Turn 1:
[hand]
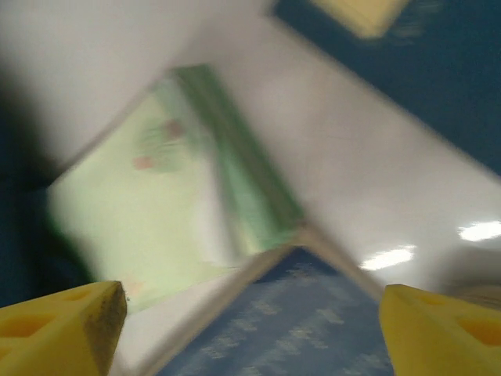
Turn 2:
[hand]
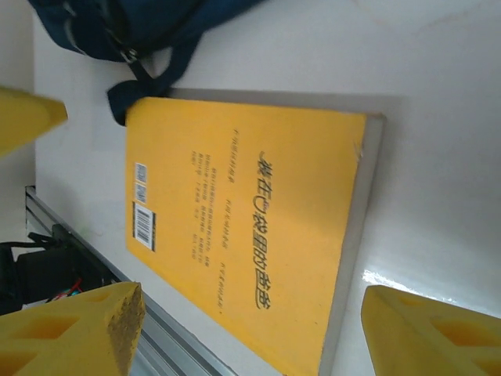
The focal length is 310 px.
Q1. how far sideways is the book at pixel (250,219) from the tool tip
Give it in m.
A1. About 0.001 m left, I think.

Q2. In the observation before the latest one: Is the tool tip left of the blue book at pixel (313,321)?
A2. yes

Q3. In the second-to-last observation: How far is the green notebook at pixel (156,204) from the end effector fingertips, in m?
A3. approx 0.085 m

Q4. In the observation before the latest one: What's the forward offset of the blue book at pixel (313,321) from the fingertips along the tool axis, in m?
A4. 0.040 m in the pointing direction.

